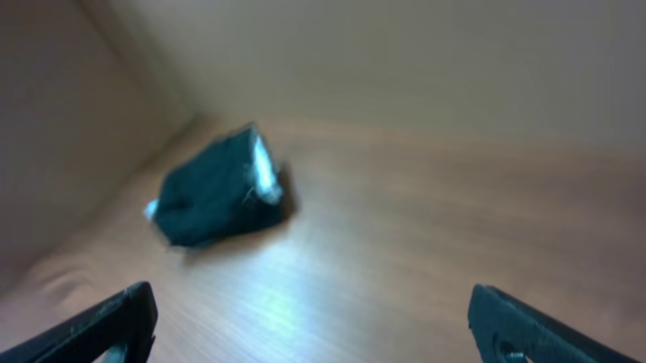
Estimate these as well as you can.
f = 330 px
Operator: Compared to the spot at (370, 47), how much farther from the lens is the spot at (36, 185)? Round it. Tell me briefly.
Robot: I'd say 17 cm.
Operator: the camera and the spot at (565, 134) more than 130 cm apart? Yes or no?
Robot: no
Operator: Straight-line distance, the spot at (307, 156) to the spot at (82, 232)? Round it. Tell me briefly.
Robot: Best guess: 62 cm.
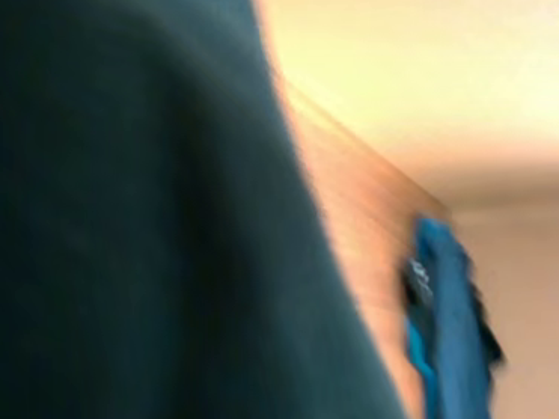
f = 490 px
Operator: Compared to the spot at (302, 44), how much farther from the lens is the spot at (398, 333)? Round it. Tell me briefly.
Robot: I'd say 25 cm.
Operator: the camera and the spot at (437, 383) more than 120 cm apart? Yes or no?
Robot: no
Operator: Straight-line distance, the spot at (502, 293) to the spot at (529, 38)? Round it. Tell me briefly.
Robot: Best guess: 71 cm.
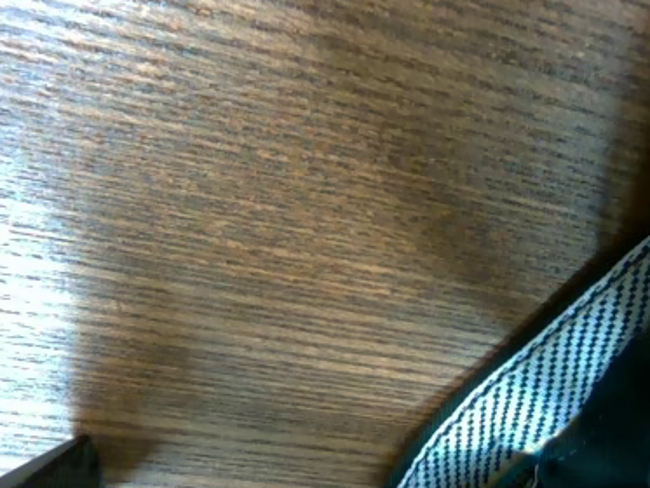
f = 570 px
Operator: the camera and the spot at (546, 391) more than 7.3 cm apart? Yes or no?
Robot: yes
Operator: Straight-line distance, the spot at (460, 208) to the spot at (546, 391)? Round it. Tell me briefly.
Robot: Best guess: 4 cm.
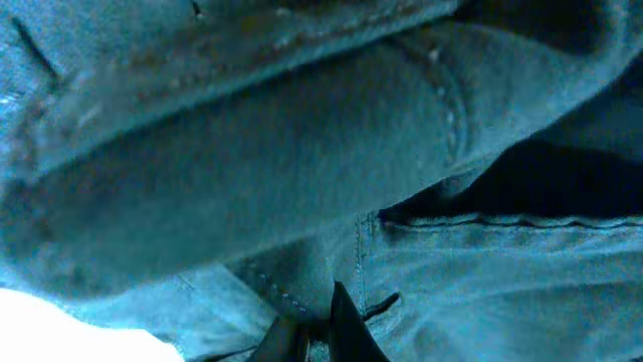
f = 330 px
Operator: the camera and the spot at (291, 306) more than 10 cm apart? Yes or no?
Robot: no
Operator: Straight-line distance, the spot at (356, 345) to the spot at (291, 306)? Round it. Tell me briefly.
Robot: Best guess: 2 cm.
